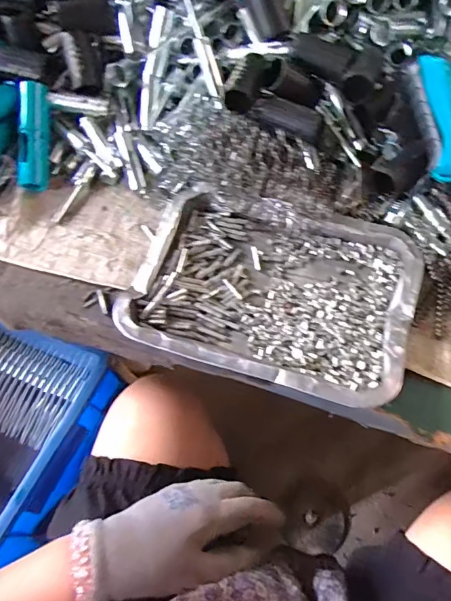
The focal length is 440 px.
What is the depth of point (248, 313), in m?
0.385
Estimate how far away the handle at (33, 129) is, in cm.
47.9
